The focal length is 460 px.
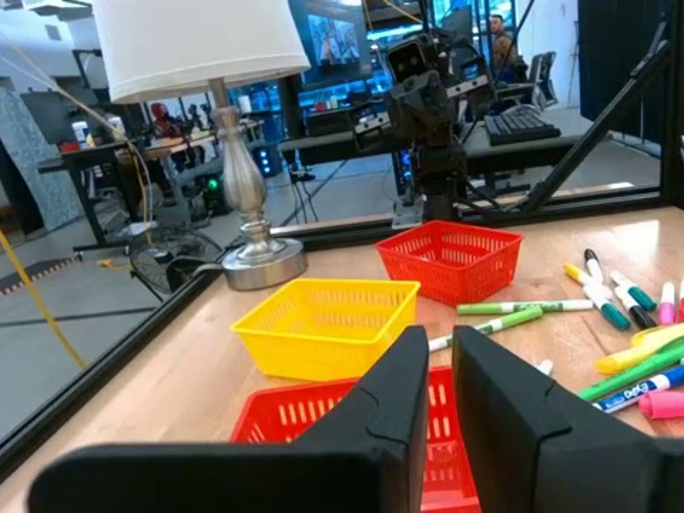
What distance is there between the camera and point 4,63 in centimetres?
496.9

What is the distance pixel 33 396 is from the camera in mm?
2158

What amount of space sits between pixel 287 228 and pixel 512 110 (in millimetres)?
897

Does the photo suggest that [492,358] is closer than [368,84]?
Yes

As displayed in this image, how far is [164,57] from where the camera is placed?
56.7 centimetres

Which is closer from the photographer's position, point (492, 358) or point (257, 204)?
point (492, 358)

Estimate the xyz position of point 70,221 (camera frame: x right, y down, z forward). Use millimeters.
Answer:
(-2915, -377, 5299)

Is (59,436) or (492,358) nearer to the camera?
(492,358)

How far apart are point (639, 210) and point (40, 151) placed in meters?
5.421

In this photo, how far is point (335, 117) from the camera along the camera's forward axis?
3.907 ft

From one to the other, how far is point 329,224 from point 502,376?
82.9 centimetres

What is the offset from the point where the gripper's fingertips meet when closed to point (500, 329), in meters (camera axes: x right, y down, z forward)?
(0.139, 0.054, 0.343)

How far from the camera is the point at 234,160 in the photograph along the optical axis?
680mm

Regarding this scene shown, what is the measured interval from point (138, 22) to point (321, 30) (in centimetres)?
78.9

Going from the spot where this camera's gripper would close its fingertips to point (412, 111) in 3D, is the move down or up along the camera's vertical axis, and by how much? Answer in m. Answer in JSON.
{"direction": "up", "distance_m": 0.189}

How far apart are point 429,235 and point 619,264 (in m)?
0.243

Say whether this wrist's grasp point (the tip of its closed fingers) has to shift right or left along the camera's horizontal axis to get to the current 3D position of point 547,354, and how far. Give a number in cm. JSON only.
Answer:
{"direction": "right", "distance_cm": 16.4}

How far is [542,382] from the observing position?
71 mm

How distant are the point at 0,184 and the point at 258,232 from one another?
5.487 metres

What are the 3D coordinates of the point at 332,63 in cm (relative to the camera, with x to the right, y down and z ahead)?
(-2.2, -54.4, 131.1)

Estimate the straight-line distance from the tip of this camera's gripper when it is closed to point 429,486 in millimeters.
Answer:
220

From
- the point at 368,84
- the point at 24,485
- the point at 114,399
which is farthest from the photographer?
the point at 368,84

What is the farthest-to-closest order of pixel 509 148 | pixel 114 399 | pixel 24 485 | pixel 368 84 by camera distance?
pixel 368 84 > pixel 509 148 > pixel 114 399 > pixel 24 485

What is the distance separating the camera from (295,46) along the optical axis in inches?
25.05

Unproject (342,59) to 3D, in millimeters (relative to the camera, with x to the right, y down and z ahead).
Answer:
(6, -589, 1385)

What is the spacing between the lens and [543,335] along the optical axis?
427 mm

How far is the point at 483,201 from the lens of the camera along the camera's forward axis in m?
0.819
